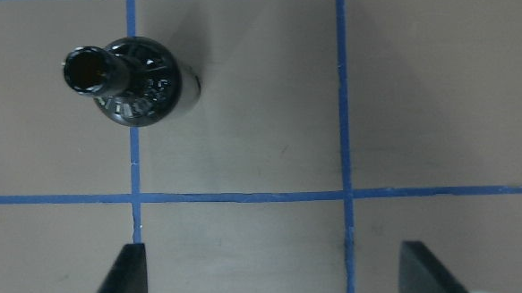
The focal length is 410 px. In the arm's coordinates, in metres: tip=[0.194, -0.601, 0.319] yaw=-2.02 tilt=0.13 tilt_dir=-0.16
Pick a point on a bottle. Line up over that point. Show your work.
Bottle: at (137, 83)
Where the gripper would land: (259, 157)
Offset right in the image ≈ -0.086 m
Offset up in the image ≈ 0.074 m
Image right, in the arm's axes = (cos(yaw), sin(yaw)) = (cos(-2.02), sin(-2.02)) = (-0.434, -0.901)
Image up, in the arm's axes = (-sin(yaw), cos(yaw)) = (0.901, -0.434)
Move = offset right × image right + offset up × image up = -0.086 × (-0.434, -0.901) + 0.074 × (0.901, -0.434) = (0.104, 0.045) m
Target = tip + move = (0.194, -0.601) + (0.104, 0.045) = (0.298, -0.556) m
Distance to move = √(0.104² + 0.045²) = 0.113 m
Lined up already (within 0.02 m)? 0.113 ≥ 0.02, so no
